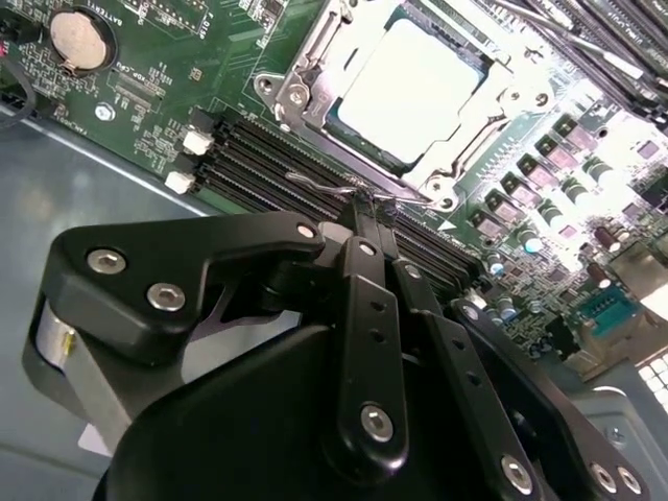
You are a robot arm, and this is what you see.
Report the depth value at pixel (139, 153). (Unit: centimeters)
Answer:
about 18.2 centimeters
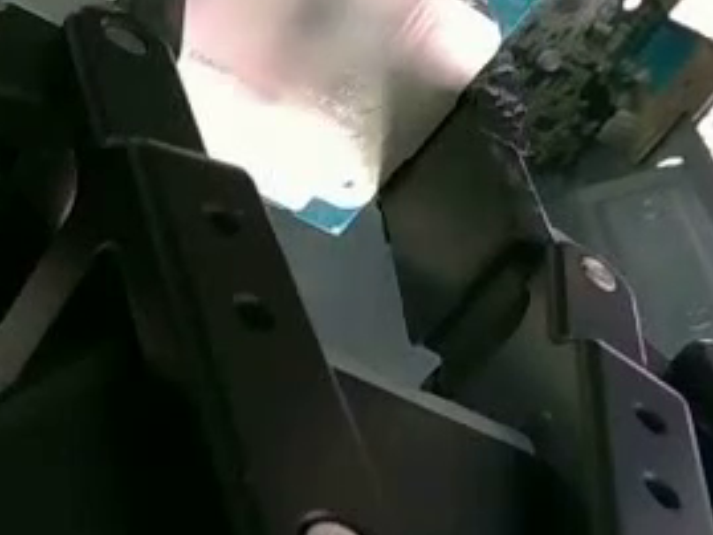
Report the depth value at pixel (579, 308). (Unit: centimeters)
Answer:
about 11.6 centimeters
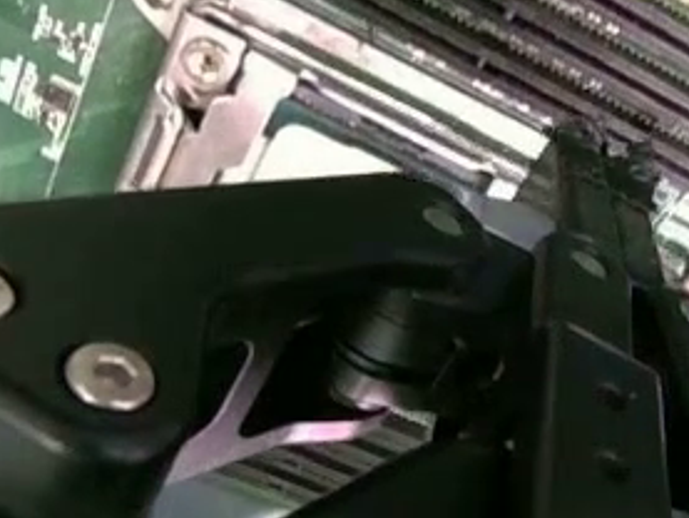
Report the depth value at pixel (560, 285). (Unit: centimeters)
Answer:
about 10.8 centimeters
